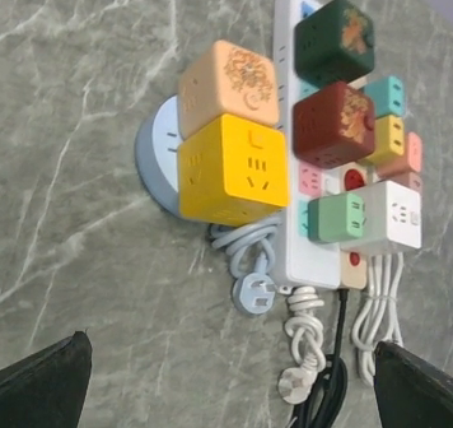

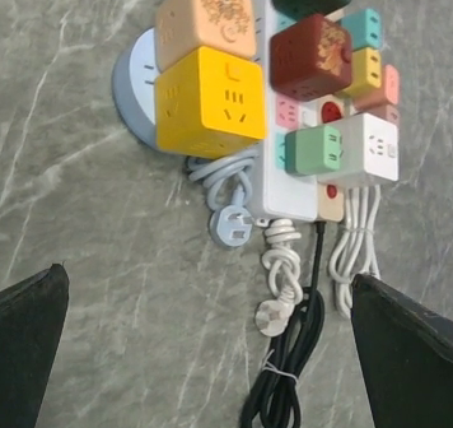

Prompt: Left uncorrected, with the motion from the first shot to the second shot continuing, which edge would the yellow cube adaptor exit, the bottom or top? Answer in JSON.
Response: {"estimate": "top"}

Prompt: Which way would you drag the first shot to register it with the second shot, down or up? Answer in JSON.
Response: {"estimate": "up"}

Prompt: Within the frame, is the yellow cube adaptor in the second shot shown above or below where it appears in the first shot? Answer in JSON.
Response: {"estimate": "above"}

